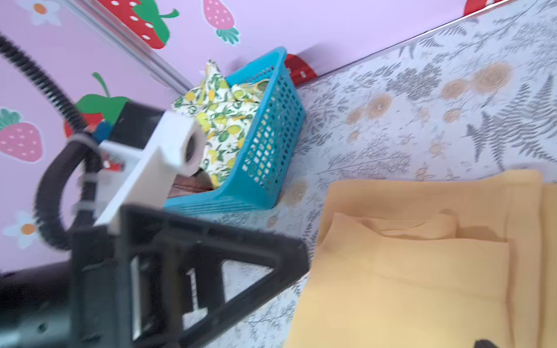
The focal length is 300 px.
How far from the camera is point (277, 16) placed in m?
0.558

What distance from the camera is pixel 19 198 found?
2.014 ft

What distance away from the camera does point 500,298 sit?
199mm

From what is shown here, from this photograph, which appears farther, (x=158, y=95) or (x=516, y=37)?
(x=158, y=95)

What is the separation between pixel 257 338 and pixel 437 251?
240mm

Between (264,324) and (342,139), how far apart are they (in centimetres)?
26.2

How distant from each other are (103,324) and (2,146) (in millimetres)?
639

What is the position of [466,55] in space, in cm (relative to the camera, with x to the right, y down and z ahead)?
(23.9, -14.1, 34.9)

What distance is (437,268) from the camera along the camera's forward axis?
240 mm

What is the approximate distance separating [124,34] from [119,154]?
652 millimetres

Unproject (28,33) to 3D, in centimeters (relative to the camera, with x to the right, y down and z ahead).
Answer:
(-45.5, -24.3, 65.6)

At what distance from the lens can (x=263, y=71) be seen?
541 millimetres

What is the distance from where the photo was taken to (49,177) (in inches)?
6.66

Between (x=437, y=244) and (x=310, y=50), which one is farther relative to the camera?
(x=310, y=50)

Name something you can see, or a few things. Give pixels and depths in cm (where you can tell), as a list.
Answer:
- lemon skirt (221, 117): 56.9 cm
- teal mesh basket (271, 149)

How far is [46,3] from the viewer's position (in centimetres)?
67.9

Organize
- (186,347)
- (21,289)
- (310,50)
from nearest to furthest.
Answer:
1. (186,347)
2. (21,289)
3. (310,50)

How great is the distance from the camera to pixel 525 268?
19.6 centimetres
